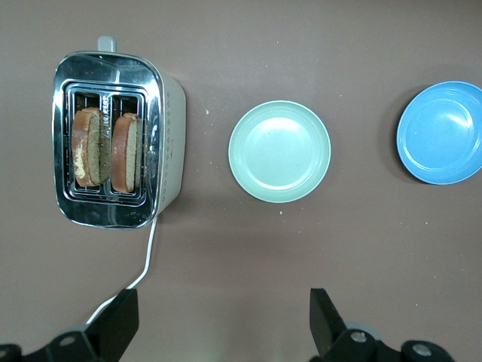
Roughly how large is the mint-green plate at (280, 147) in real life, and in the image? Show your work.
True span: about 19.8 cm
Edge pixels: (279, 100), (279, 202)
Apparent span = 202 - 100 = 102 px
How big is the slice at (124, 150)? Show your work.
True span: about 10.5 cm
Edge pixels: (122, 192), (126, 113)
Apparent span = sqrt((126 - 122)^2 + (192 - 113)^2) = 79 px
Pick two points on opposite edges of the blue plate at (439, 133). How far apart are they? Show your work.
True span: about 19.5 cm
Edge pixels: (439, 84), (439, 184)
Apparent span = 184 - 84 = 100 px
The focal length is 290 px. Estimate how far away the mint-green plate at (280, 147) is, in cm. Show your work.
Distance = focal length * true span / apparent span = 290 * 19.8 / 102 = 56.3 cm
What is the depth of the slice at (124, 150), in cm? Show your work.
Distance = focal length * true span / apparent span = 290 * 10.5 / 79 = 38.5 cm
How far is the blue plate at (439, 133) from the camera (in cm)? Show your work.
Distance = focal length * true span / apparent span = 290 * 19.5 / 100 = 56.5 cm
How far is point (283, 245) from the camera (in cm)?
62.4
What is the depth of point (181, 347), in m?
0.67
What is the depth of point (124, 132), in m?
0.37
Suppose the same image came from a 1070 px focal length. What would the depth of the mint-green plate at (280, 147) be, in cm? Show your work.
Distance = focal length * true span / apparent span = 1070 * 19.8 / 102 = 207.7 cm
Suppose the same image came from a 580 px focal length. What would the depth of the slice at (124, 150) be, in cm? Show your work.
Distance = focal length * true span / apparent span = 580 * 10.5 / 79 = 77.1 cm
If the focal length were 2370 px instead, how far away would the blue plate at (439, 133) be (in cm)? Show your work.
Distance = focal length * true span / apparent span = 2370 * 19.5 / 100 = 462.1 cm
